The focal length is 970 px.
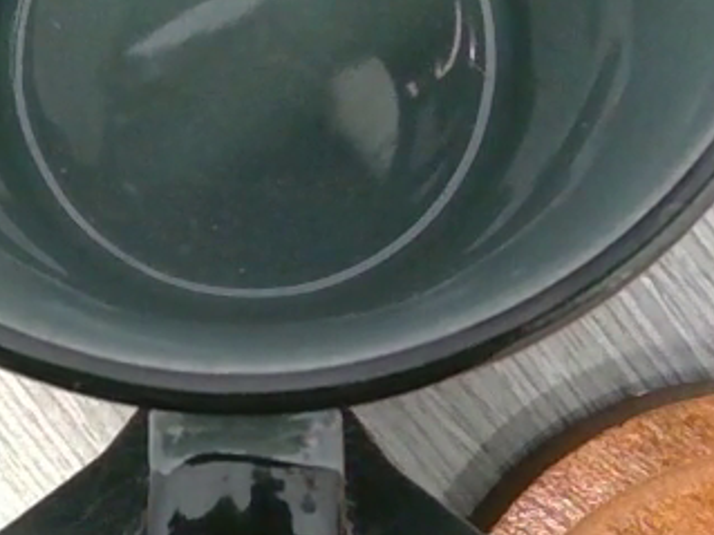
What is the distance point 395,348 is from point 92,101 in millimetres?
93

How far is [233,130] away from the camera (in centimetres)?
15.0

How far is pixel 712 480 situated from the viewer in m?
0.16

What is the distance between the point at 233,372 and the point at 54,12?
95 mm

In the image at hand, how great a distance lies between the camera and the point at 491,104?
5.75 inches

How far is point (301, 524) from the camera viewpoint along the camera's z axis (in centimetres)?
8.1

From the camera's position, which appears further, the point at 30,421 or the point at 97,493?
the point at 30,421

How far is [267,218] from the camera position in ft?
0.49

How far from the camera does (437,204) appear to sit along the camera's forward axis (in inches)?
5.67

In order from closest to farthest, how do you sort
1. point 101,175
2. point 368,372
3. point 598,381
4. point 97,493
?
point 368,372 → point 97,493 → point 101,175 → point 598,381

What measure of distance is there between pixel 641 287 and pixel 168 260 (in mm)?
80

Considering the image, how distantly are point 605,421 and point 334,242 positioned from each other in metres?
0.05

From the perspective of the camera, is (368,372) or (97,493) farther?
(97,493)

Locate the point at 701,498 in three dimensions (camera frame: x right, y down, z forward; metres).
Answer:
(0.054, 0.037, 0.157)

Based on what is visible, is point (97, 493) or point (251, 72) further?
point (251, 72)

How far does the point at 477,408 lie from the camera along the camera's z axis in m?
0.17

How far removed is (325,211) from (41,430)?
64mm

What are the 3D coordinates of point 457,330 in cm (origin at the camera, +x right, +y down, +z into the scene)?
(0.7, 0.5, 7.3)

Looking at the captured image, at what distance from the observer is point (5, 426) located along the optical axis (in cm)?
16.3

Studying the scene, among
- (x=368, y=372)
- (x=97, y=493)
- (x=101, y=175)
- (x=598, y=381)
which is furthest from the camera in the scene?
(x=598, y=381)

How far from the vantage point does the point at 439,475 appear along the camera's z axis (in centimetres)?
16.7

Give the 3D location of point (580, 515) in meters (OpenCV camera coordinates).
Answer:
(0.035, 0.039, 0.155)
